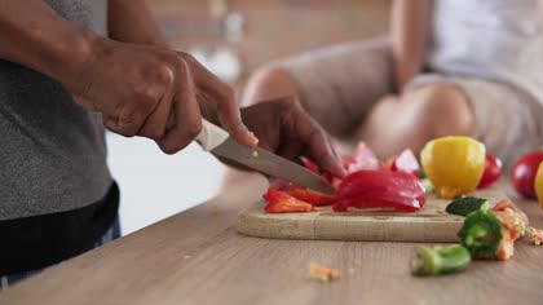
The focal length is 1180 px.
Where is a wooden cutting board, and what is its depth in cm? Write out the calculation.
Position in the image: (358, 224)
Opposite edges: (234, 226), (503, 198)
Span in pixels = sqrt((503 - 234)^2 + (226 - 198)^2) = 270 px
Real span ≈ 27.3 cm
Depth = focal length * real span / span in pixels = 1180 * 27.3 / 270 = 119.3 cm
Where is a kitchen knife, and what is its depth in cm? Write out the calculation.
Position in the image: (259, 159)
Opposite edges: (199, 133), (335, 191)
Span in pixels = sqrt((335 - 199)^2 + (191 - 133)^2) = 148 px
Real span ≈ 16.0 cm
Depth = focal length * real span / span in pixels = 1180 * 16.0 / 148 = 127.6 cm
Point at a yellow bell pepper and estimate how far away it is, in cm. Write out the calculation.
Position in the image: (454, 164)
Opposite edges: (420, 162), (484, 164)
Span in pixels = sqrt((484 - 420)^2 + (164 - 162)^2) = 64 px
Real span ≈ 7.4 cm
Depth = focal length * real span / span in pixels = 1180 * 7.4 / 64 = 136.4 cm
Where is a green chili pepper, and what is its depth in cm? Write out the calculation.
Position in the image: (440, 260)
Opposite edges: (410, 264), (469, 256)
Span in pixels = sqrt((469 - 410)^2 + (264 - 256)^2) = 60 px
Real span ≈ 5.3 cm
Depth = focal length * real span / span in pixels = 1180 * 5.3 / 60 = 104.2 cm
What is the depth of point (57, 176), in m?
1.273
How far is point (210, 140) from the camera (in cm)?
122.3
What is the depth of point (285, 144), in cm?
145.2
